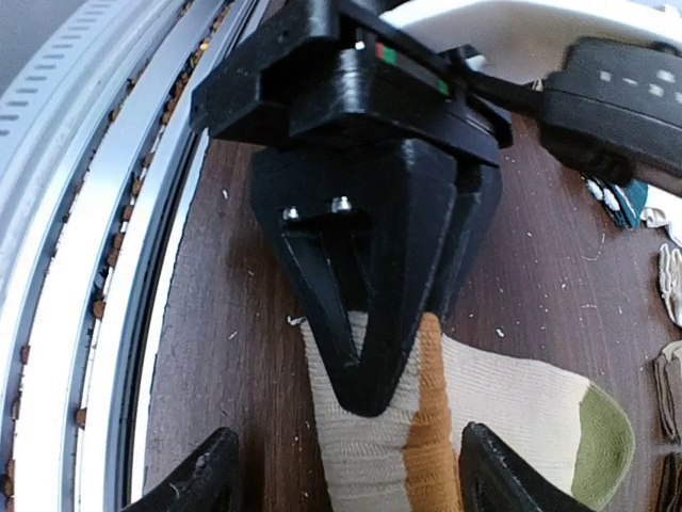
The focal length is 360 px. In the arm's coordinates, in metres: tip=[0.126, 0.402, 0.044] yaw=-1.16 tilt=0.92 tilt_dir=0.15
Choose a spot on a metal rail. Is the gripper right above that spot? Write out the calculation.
Metal rail: pixel (97, 268)
Going straight down, the gripper lands at: (340, 446)
Error right in the image ≈ -0.095 m
Error up in the image ≈ 0.060 m
Image right, in the arm's axes = (cos(yaw), sin(yaw)) = (cos(-1.16), sin(-1.16)) = (0.399, -0.917)
Image up, in the arm's axes = (-sin(yaw), cos(yaw)) = (0.917, 0.399)
Move = error right × image right + error up × image up = -0.095 × (0.399, -0.917) + 0.060 × (0.917, 0.399) = (0.017, 0.111) m
Goal = tip + move = (0.126, 0.402) + (0.017, 0.111) = (0.143, 0.513) m
Distance to move = √(0.017² + 0.111²) = 0.112 m
Lined up (within 0.02 m)? 0.112 ≥ 0.02, so no
